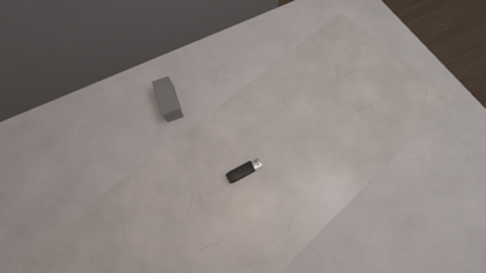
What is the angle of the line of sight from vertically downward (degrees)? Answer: 20
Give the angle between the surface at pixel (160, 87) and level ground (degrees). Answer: 0
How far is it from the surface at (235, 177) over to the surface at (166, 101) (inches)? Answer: 5.8
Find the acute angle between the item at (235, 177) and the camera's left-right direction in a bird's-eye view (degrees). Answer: 28
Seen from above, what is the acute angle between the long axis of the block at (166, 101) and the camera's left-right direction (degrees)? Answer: 69
